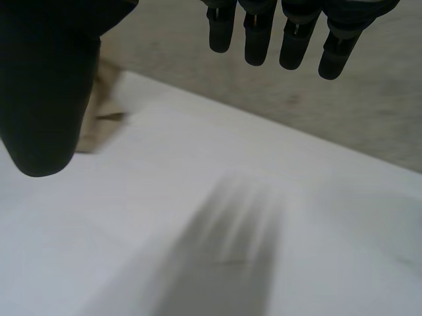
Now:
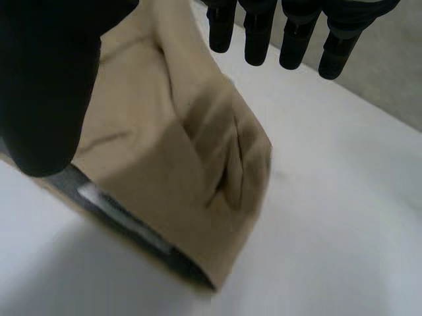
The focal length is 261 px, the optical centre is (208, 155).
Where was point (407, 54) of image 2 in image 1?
[369, 96]
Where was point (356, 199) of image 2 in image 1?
[348, 274]
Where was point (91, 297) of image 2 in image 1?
out of view
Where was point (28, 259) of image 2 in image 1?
out of view
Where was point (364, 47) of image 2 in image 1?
[327, 97]
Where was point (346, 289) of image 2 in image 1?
out of view
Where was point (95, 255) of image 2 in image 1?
out of view
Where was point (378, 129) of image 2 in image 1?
[361, 174]
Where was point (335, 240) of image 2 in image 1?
out of view
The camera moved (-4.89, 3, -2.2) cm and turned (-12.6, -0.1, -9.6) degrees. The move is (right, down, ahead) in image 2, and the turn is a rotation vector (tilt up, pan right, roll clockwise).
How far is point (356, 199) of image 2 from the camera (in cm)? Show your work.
In image 1: (348, 274)
Lens distortion: small
Corrected for the turn = (348, 274) rotated by (12.6, 0.1, 9.6) degrees = (322, 230)
Shift in x = 322 - 356 = -34 px
Pixels from centre = 322 - 208 = 114 px
Depth = (focal length * move right - pixels from centre * move ahead) / shift = (261 * (-4.89) - 114 * (-2.2)) / (-34) = (-1276.29 - (-250.8)) / (-34) = -1025.49 / (-34) = 30.2 cm
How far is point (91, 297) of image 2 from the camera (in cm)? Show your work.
In image 1: out of view, so can't triangulate
Estimated depth: about 13.7 cm
